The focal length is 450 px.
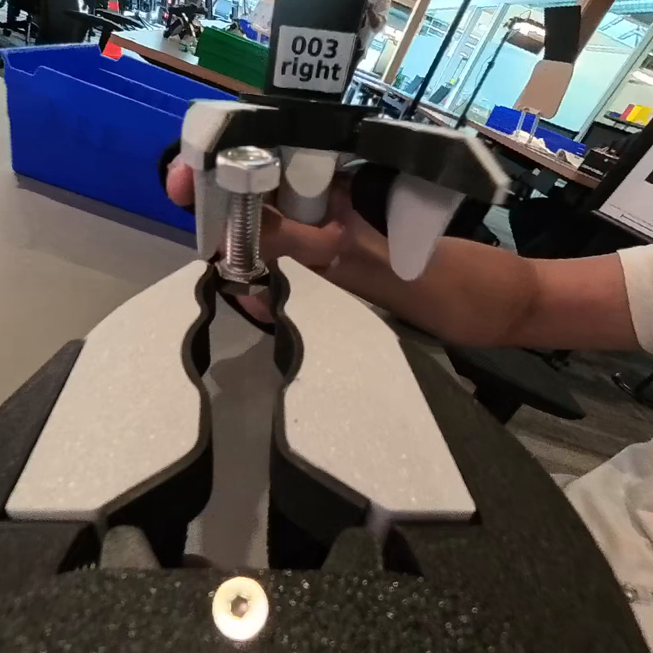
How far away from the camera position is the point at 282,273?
0.116 meters

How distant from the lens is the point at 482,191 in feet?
0.449

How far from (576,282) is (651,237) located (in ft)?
1.631

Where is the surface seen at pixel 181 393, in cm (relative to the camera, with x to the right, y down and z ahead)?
(-2.7, 1.2, 7.9)

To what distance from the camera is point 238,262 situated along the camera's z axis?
5.06 inches

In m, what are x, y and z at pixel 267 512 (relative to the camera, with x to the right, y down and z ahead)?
(-0.032, 0.089, 0.220)

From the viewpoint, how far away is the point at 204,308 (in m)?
0.103

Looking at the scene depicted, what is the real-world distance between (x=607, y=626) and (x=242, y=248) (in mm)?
103

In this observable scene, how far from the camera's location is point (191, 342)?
0.091 meters

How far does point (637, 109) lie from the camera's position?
4.575 metres

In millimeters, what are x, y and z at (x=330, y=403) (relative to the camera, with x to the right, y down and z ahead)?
(-1, 13, 82)

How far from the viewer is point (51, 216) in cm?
33.4

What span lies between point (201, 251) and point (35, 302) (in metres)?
0.160

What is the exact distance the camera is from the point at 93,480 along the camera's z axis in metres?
0.063

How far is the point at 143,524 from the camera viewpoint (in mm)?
65

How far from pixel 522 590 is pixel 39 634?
0.056 metres
